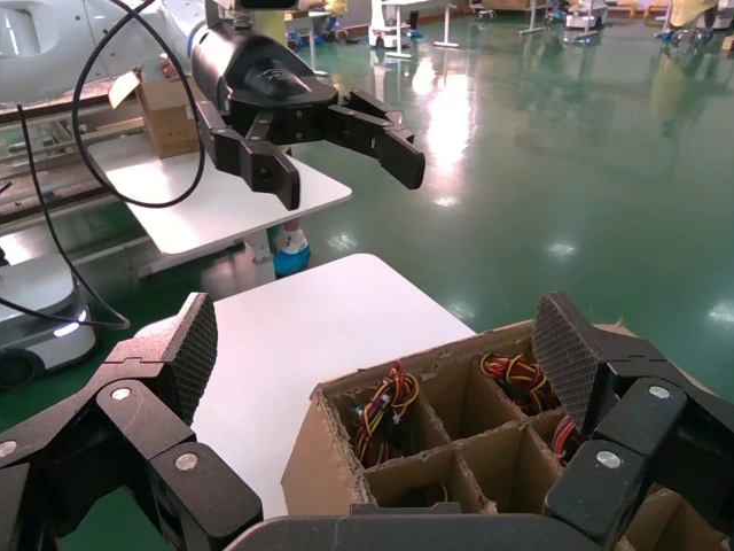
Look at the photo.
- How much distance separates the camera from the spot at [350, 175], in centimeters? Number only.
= 293.4
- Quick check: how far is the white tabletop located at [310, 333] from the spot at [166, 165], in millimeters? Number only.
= 964
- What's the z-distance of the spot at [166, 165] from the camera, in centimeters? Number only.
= 158.2
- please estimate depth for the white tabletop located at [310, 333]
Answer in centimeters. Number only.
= 93.0
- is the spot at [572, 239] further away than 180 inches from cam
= Nope
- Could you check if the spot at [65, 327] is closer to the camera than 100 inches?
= Yep
